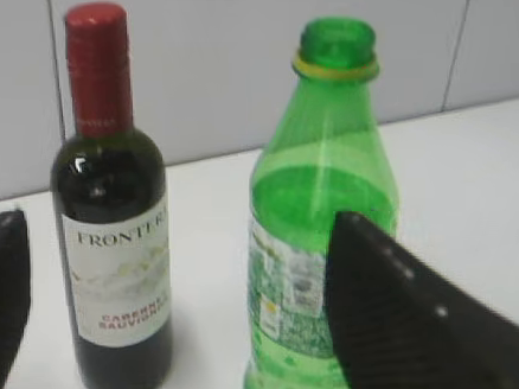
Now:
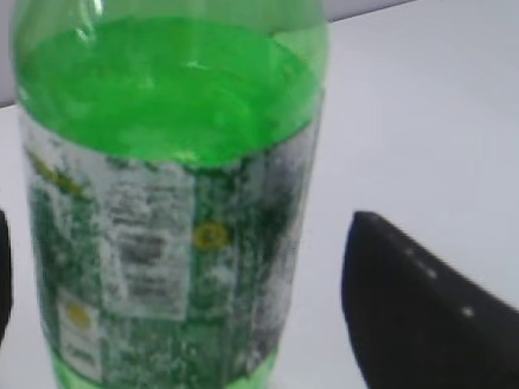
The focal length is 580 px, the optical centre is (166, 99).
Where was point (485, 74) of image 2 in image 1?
out of view
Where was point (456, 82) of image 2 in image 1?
out of view
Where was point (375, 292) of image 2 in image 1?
on the gripper
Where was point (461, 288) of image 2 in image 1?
on the gripper
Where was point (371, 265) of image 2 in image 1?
on the gripper
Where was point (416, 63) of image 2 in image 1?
out of view
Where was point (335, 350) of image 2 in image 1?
hidden
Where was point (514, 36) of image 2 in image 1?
out of view
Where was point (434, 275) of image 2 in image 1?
on the gripper
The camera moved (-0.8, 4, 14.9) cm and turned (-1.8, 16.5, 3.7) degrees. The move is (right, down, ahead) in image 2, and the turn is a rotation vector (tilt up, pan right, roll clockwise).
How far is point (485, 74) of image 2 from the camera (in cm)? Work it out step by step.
Match in image 1: out of view, so can't triangulate
Estimated depth ≈ 48.6 cm
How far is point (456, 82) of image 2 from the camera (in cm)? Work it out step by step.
Match in image 1: out of view, so can't triangulate
Estimated depth ≈ 46.8 cm
